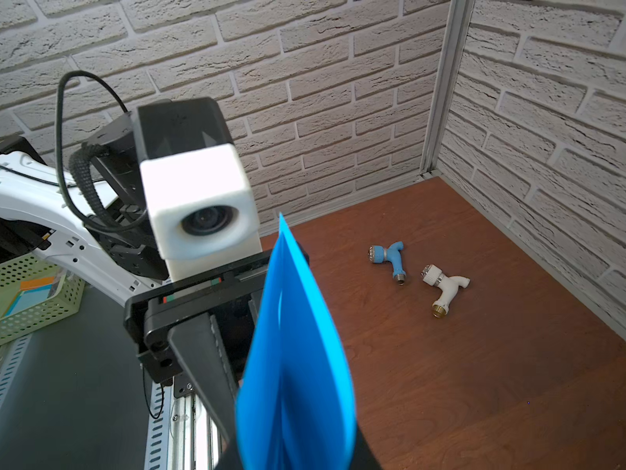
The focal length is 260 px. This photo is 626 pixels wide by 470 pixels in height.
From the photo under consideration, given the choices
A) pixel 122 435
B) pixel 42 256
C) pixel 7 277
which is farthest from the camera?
pixel 7 277

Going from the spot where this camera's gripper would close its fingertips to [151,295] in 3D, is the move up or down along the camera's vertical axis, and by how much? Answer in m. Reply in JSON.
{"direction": "up", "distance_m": 0.020}

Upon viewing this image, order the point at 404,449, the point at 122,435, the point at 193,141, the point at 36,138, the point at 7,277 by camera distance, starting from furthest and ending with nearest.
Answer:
the point at 7,277, the point at 36,138, the point at 122,435, the point at 404,449, the point at 193,141

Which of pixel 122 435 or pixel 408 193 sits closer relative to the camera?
pixel 122 435

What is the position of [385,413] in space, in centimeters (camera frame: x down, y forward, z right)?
(27.6, 44.7, 12.0)

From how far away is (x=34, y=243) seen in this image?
1.068 ft

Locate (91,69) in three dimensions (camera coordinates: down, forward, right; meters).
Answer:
(-0.289, 0.466, -0.416)

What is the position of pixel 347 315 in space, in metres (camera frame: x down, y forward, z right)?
(0.159, 0.563, 0.071)

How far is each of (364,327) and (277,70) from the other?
541mm

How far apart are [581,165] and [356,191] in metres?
0.500

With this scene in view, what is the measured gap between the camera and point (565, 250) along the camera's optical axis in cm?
55.8

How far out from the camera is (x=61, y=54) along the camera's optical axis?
43.8cm

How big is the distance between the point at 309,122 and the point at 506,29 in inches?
16.74

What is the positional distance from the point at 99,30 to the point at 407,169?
2.681 feet

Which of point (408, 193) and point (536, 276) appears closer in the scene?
point (536, 276)

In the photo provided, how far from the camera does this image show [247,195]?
92 mm

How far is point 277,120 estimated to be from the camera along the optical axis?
0.635 m

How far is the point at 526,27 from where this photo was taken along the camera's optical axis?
50.0 centimetres

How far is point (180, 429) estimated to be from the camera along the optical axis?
1.532ft

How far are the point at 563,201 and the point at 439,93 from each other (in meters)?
0.368

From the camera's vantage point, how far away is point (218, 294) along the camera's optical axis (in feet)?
0.433

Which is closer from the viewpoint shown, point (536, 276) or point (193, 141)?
point (193, 141)

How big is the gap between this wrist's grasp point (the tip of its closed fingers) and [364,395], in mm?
437

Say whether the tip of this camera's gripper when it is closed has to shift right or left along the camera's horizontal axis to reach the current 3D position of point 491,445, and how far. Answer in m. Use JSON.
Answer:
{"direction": "right", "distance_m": 0.270}

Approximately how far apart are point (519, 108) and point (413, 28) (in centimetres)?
27.8

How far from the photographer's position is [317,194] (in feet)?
2.689

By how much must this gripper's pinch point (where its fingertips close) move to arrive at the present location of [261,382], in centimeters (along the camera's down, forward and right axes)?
(-1.3, -2.6, -0.9)
